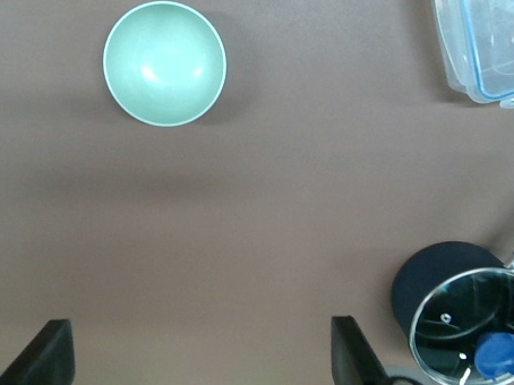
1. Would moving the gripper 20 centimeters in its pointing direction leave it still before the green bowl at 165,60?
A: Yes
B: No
A
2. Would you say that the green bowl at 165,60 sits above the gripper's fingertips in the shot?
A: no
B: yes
B
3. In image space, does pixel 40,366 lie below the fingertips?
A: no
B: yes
B
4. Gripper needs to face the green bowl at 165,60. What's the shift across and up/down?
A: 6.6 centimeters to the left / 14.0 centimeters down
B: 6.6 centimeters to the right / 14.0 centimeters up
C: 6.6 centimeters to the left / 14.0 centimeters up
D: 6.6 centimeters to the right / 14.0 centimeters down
C
